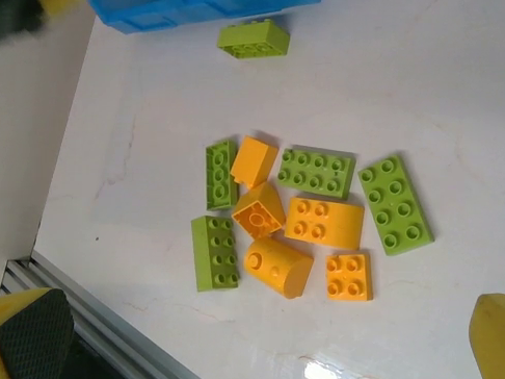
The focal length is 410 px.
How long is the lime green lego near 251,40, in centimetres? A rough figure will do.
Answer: Approx. 7cm
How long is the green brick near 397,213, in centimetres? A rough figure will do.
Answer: Approx. 6cm
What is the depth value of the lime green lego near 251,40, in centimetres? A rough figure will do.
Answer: Approx. 37cm
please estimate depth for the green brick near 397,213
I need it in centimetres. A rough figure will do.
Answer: Approx. 28cm
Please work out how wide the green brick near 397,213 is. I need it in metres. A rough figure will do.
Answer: Approx. 0.03m
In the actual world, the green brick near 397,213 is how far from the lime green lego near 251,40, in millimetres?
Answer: Approx. 200mm
